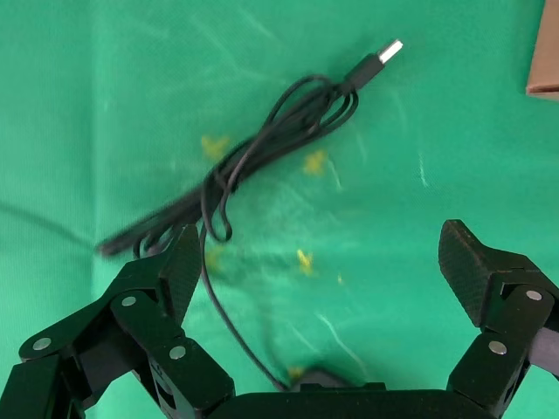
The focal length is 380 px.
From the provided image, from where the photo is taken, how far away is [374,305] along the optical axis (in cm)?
26.7

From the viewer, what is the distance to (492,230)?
0.275m

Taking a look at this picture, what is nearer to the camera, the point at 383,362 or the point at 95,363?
the point at 95,363

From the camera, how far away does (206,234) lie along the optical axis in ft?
0.747

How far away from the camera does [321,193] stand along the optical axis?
23.8 centimetres

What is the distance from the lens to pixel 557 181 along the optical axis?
0.909 feet

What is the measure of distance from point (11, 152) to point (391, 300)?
0.808ft

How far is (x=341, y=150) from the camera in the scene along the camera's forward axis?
235 mm

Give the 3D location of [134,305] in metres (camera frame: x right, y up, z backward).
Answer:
(-0.037, -0.025, -0.099)

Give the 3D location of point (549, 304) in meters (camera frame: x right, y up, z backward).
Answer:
(0.069, -0.024, -0.093)

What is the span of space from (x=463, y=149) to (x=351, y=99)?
8.9 cm

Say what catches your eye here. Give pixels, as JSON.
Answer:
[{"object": "mouse cord", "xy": [272, 148]}]

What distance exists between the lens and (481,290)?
4.50 inches

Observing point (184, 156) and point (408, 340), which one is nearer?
point (184, 156)

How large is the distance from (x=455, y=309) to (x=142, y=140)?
250mm

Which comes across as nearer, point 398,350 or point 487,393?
point 487,393

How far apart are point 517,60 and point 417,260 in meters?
0.150

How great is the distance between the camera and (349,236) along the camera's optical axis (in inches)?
9.85
